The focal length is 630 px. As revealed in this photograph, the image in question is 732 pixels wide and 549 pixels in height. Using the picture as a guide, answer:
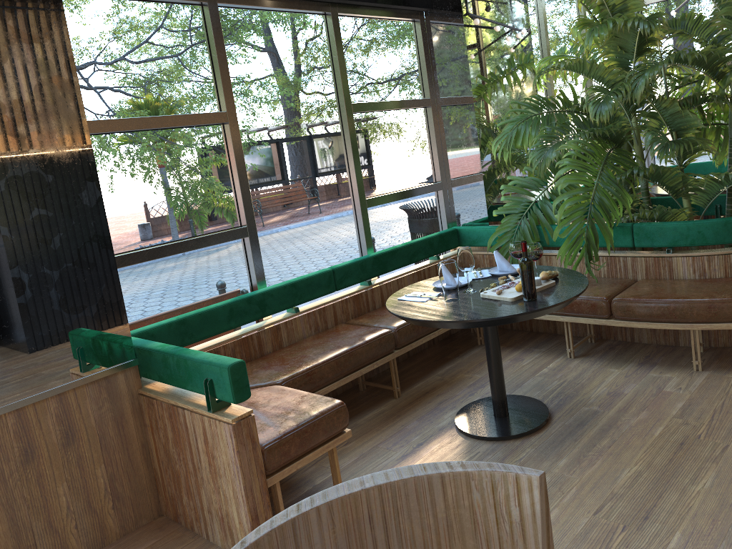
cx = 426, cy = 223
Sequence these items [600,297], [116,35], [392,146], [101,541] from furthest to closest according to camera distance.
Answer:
[392,146] → [600,297] → [116,35] → [101,541]

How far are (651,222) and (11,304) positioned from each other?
3.62 m

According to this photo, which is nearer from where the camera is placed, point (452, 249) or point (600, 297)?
point (600, 297)

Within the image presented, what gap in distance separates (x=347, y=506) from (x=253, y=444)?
178 centimetres

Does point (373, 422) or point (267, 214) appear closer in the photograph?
point (373, 422)

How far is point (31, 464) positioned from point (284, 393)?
3.52 feet

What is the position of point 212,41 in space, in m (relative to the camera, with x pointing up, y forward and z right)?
(1.08, 3.75, -1.27)

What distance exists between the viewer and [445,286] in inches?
129

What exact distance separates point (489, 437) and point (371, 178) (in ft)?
7.23

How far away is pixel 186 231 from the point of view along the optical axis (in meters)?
3.64

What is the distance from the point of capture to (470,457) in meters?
3.19

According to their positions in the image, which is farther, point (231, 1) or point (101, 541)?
point (231, 1)

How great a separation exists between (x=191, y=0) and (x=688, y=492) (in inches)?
140

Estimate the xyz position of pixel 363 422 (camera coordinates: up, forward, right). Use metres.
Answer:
(-1.18, 3.76, -0.37)

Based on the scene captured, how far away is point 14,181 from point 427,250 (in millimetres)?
2927

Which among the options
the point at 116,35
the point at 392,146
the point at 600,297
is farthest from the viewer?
the point at 392,146

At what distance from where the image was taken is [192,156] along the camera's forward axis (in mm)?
3683

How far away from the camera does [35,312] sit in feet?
8.71

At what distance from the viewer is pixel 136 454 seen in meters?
2.97

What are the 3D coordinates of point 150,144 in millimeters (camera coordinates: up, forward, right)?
(439, 3492, -1520)

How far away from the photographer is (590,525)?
99.5 inches

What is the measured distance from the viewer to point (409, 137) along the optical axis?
5131 mm

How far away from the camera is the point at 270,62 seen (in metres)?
4.11
